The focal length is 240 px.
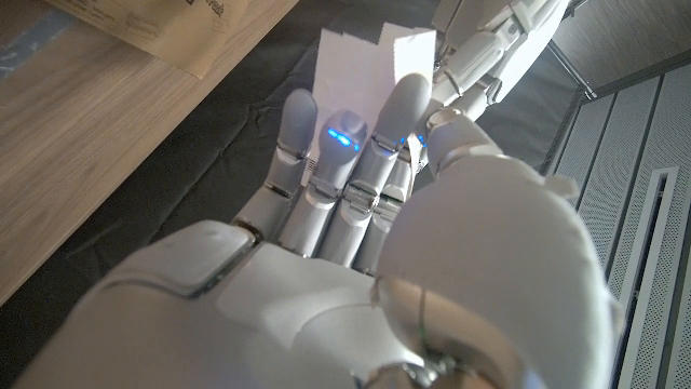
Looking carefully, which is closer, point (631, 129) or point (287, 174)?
point (287, 174)

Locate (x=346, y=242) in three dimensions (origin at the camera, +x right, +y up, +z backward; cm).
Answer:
(-0.2, -1.7, -10.9)

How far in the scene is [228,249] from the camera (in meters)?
0.070

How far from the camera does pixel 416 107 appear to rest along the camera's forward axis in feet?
0.288

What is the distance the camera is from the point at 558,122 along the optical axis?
31.27 inches

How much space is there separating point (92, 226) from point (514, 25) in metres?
0.628

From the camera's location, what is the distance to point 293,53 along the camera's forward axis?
1.896 ft

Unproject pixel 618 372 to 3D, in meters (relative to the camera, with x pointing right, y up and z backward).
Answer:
(0.998, -0.582, -0.894)

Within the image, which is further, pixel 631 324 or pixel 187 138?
pixel 631 324

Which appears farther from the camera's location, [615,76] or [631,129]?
[615,76]

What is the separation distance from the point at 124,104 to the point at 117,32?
185mm

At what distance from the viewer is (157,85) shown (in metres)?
0.351

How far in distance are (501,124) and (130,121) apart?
0.864 m

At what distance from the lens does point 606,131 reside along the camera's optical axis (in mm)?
1479

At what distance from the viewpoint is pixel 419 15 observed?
2.179ft

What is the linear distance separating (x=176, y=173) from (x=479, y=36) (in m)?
0.522

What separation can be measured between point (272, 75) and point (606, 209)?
5.525 feet

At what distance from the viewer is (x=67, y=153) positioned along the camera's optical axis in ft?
0.964

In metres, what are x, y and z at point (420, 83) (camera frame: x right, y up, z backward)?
(0.025, 0.039, -0.086)

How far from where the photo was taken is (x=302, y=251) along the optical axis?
0.102 metres

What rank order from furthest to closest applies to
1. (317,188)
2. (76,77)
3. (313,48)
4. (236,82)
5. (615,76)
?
(615,76)
(313,48)
(236,82)
(76,77)
(317,188)

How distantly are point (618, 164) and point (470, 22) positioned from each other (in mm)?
1796

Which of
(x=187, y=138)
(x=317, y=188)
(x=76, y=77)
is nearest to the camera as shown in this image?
(x=317, y=188)
